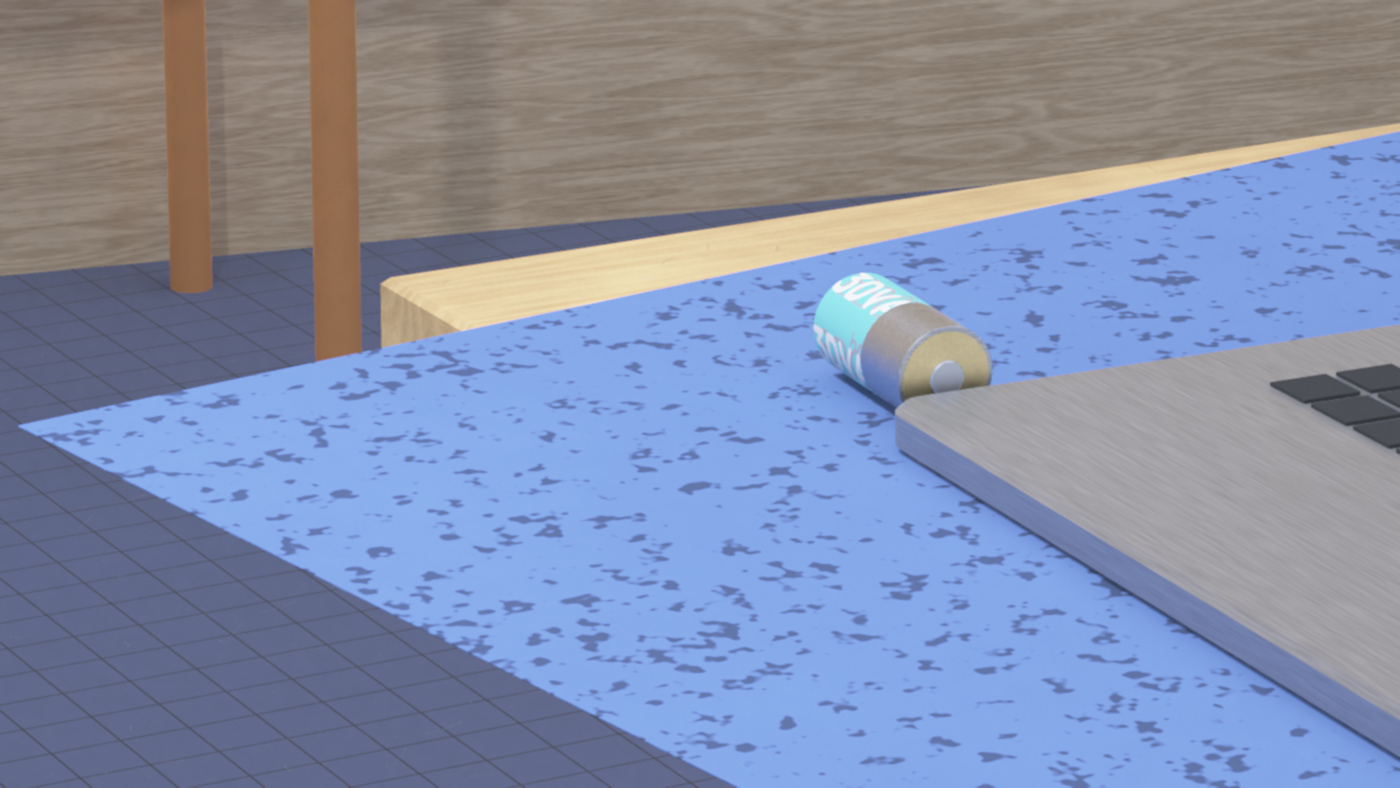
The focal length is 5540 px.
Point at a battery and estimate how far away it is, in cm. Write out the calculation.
Location: (897, 341)
Opposite edges: (874, 392), (928, 305)
Size in pixels = √((928 - 874)² + (392 - 305)²) = 102 px
True size ≈ 2.5 cm
Distance = focal length · true size / size in pixels = 5540 · 2.5 / 102 = 135.8 cm
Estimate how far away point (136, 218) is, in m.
3.73
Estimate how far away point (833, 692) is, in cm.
119.1
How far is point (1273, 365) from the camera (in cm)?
137.3
